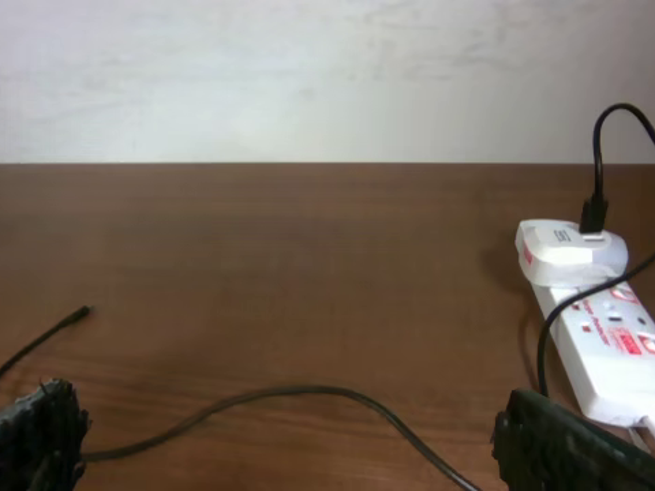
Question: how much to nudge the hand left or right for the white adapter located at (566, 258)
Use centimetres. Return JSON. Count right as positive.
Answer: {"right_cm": 20.2}

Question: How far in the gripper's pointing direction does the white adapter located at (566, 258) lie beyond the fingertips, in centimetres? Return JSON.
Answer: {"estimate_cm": 22.5}

